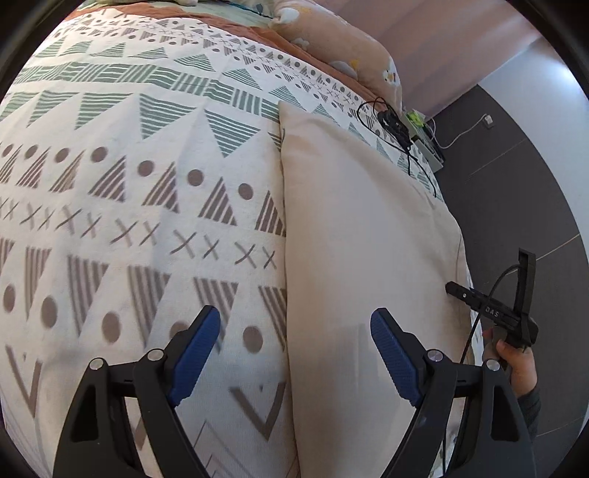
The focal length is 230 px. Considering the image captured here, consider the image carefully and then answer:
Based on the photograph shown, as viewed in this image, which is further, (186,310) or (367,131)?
(367,131)

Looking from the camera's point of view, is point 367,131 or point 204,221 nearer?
point 204,221

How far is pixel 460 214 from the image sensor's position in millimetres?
1126

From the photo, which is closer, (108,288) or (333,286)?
(108,288)

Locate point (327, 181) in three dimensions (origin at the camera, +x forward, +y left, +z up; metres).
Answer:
(0.191, -0.032, 0.061)

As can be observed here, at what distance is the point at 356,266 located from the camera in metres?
0.166

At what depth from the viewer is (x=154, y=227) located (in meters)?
0.127

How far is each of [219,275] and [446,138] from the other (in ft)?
5.802

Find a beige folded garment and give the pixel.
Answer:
[361, 235]

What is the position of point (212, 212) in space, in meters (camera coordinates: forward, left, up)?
(0.157, 0.057, 0.028)

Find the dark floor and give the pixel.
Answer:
[515, 183]

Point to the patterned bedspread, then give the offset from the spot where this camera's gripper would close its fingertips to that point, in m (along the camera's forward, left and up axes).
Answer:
(129, 183), offset (-0.006, 0.114, 0.082)

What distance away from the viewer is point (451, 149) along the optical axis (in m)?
1.173

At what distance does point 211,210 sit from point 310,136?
0.129m

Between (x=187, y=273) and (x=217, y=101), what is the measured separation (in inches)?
8.24

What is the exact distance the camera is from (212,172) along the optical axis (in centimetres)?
17.2

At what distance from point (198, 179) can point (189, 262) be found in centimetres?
6.9

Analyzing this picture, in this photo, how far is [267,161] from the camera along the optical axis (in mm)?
215

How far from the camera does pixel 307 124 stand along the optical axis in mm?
222

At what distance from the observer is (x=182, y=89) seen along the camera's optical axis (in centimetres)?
18.8
